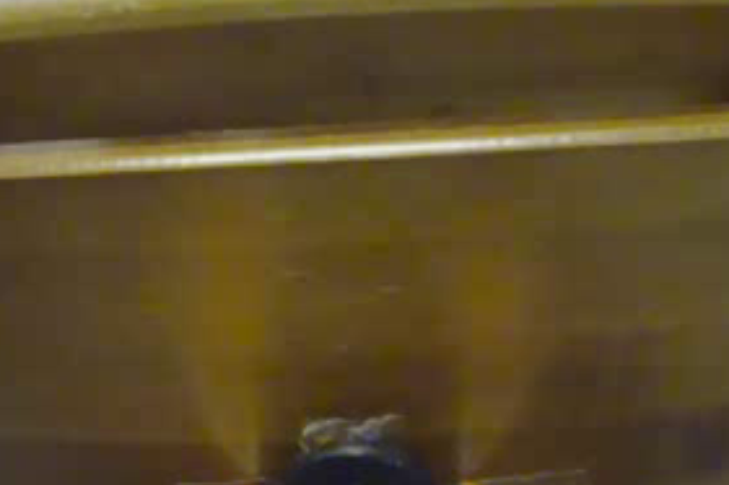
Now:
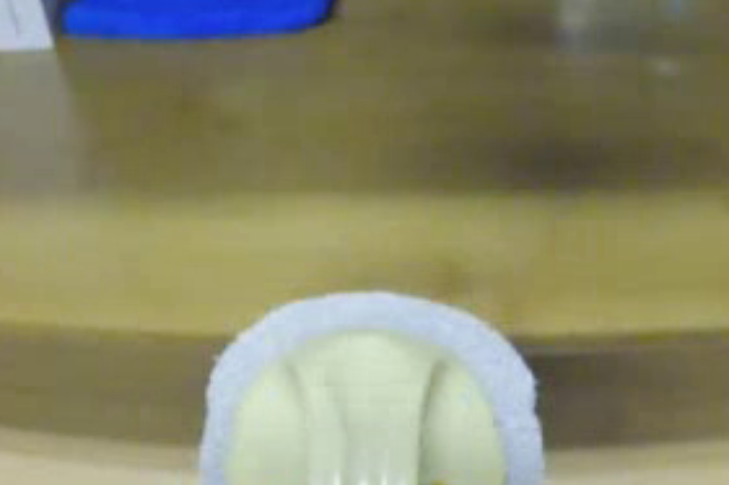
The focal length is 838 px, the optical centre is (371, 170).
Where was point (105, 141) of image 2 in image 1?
out of view
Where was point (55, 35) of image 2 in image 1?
out of view
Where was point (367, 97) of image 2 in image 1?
out of view
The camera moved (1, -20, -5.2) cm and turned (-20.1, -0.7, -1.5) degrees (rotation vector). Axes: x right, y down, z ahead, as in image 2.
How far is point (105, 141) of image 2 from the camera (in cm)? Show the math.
Match in image 1: out of view, so can't triangulate
Estimated depth ≈ 34.1 cm
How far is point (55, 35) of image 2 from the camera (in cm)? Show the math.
Match in image 1: out of view, so can't triangulate
Estimated depth ≈ 41.1 cm
